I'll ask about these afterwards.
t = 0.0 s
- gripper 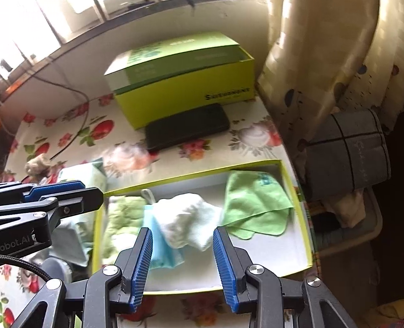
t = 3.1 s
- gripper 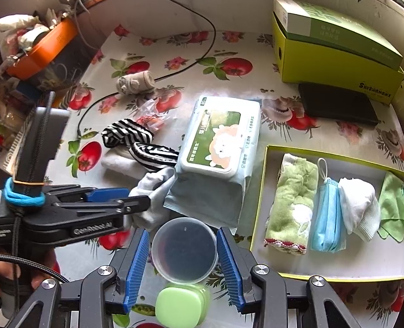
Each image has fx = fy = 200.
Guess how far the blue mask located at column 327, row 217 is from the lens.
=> about 18.1 centimetres
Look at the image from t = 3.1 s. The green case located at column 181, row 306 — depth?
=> about 15.3 centimetres
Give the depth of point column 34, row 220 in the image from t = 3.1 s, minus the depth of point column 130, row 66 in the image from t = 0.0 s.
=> -19.9 centimetres
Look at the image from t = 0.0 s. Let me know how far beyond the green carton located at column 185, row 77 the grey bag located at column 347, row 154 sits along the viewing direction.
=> about 11.3 centimetres
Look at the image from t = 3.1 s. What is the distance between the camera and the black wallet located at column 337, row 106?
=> about 27.5 centimetres
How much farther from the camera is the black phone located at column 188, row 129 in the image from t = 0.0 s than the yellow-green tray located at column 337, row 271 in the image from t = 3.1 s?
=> 18.3 centimetres
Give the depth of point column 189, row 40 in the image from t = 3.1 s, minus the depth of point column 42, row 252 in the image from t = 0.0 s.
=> 22.8 centimetres
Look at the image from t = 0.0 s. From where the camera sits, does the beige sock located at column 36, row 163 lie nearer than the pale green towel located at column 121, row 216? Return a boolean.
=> false
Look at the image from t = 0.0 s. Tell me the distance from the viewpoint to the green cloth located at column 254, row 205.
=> about 25.0 centimetres
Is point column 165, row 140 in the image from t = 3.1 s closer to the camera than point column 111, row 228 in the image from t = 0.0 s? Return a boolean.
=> false
